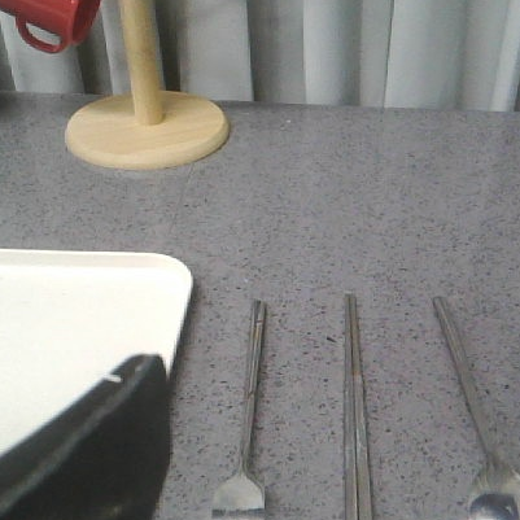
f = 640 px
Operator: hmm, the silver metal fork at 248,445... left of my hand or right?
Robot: Pretty sure it's left.
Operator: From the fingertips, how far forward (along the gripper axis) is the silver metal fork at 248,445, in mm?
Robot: 176 millimeters ahead.
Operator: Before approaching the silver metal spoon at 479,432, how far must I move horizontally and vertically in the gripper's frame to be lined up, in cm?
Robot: It's 7 centimeters right and 16 centimeters down.
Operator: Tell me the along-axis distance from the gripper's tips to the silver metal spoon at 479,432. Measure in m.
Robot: About 0.19 meters along the axis.
